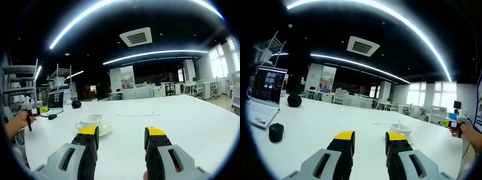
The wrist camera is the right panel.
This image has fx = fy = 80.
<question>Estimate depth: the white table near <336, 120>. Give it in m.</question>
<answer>0.444 m.</answer>
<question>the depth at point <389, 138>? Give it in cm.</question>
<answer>9.0 cm.</answer>
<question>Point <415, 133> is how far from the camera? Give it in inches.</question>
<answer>15.8 in.</answer>
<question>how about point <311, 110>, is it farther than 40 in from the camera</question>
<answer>No.</answer>
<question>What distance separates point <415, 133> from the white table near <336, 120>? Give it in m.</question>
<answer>0.512 m.</answer>
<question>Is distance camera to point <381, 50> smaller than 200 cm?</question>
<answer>No.</answer>
